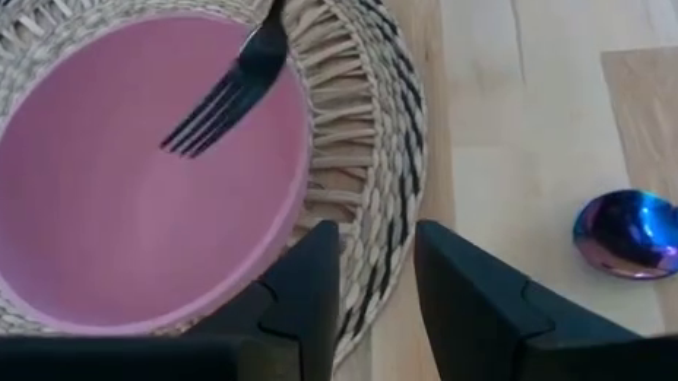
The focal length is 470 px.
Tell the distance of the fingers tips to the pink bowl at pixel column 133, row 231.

184 millimeters

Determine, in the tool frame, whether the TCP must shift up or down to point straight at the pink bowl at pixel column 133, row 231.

down

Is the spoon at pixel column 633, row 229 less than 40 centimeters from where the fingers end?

yes

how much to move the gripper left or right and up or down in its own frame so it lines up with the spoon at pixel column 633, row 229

121 millimeters right and 43 millimeters down

